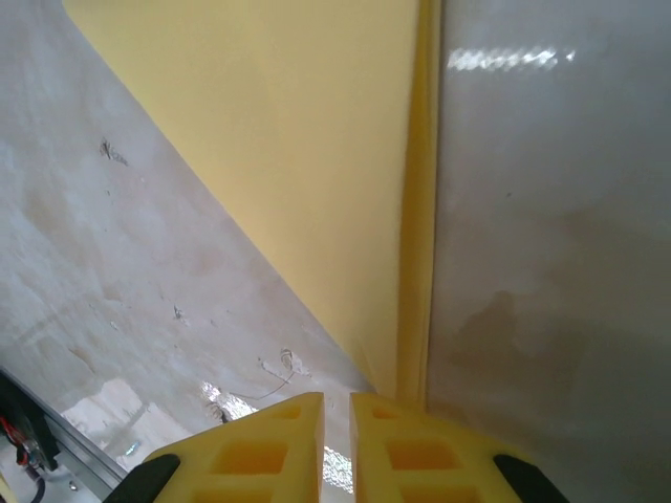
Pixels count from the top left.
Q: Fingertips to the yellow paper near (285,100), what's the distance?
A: 6.8 cm
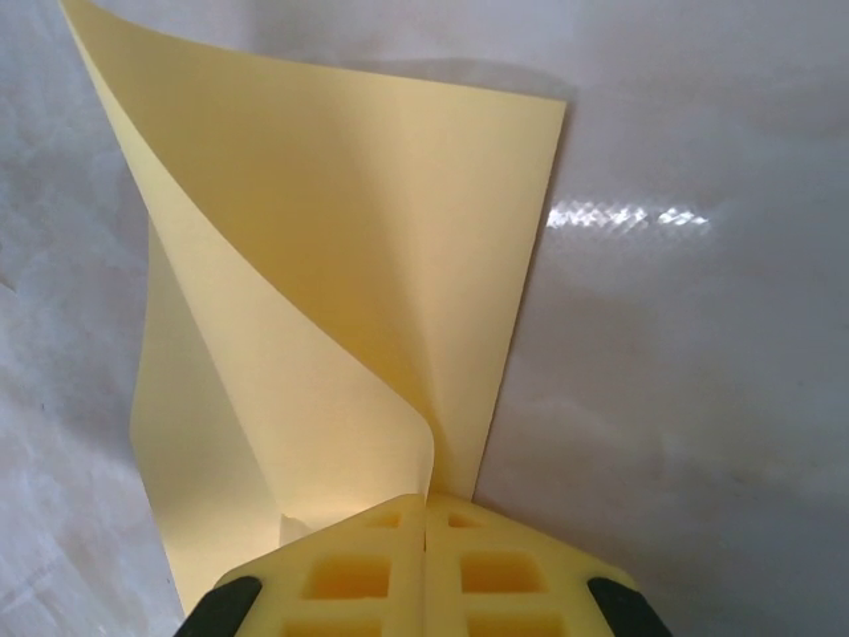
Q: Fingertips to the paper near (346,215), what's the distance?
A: 5.5 cm
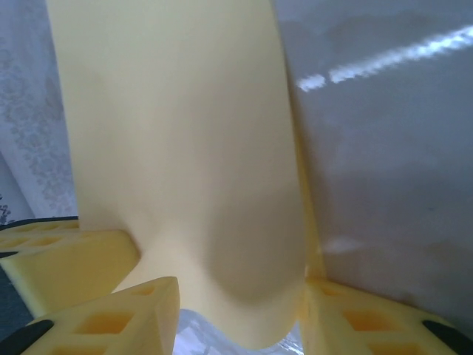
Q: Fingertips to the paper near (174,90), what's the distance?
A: 6.8 cm
